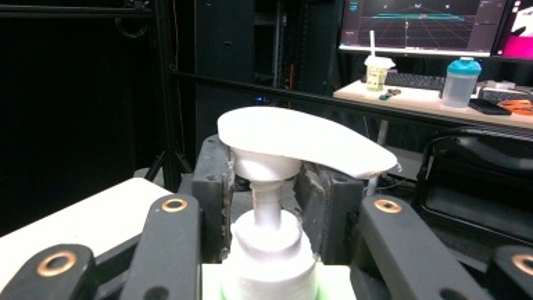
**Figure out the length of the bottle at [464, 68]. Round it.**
0.16 meters

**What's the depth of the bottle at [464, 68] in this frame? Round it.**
0.95 meters

